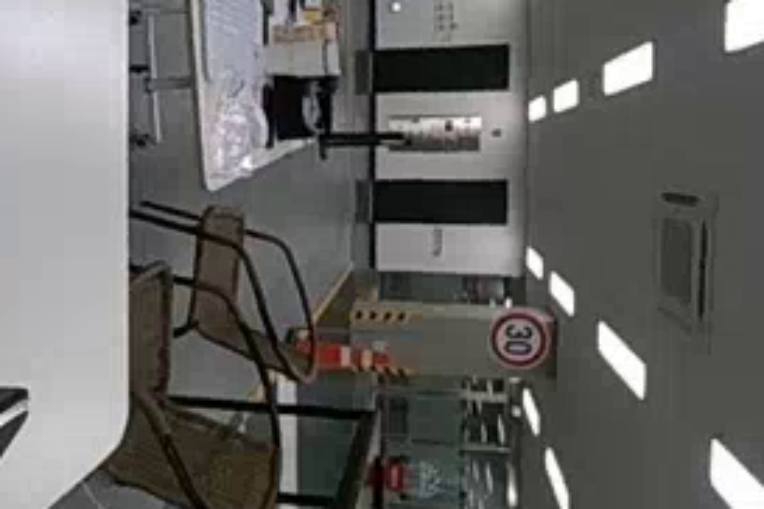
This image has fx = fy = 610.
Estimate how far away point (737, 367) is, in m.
3.158
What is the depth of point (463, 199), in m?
10.173
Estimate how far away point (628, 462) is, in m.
4.794
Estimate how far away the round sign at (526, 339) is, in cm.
471.2
